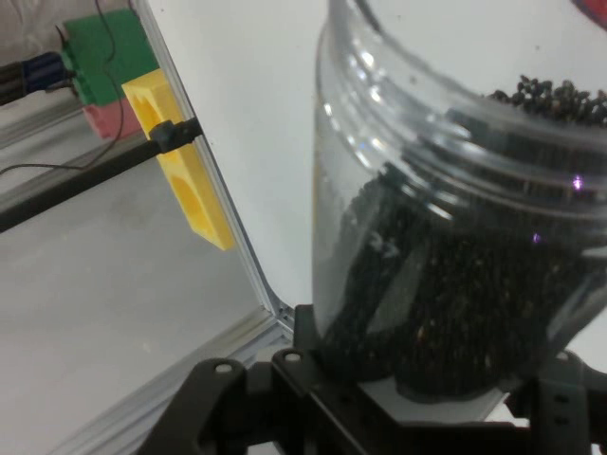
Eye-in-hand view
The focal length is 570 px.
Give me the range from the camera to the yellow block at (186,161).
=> The yellow block at (186,161) sits 0.869 meters from the camera.
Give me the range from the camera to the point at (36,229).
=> The point at (36,229) sits 1.478 meters from the camera.
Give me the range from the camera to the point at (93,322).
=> The point at (93,322) sits 1.167 meters from the camera.
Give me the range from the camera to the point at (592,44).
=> The point at (592,44) sits 0.239 meters from the camera.
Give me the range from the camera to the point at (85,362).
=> The point at (85,362) sits 1.081 meters from the camera.
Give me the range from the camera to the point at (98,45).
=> The point at (98,45) sits 1.811 meters from the camera.
